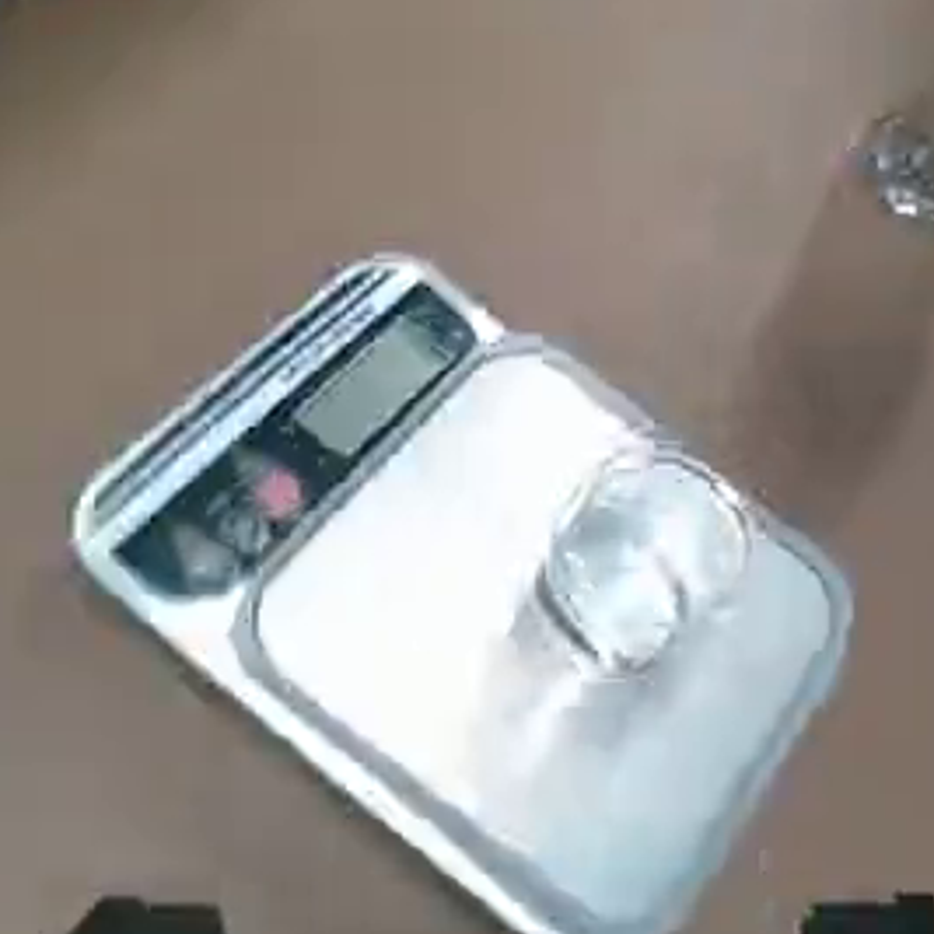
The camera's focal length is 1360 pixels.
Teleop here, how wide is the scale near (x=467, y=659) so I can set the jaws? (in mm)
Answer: 203
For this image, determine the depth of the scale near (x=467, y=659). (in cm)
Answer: 38.4
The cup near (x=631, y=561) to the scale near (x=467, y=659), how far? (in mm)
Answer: 62
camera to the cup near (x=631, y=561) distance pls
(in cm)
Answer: 41.4
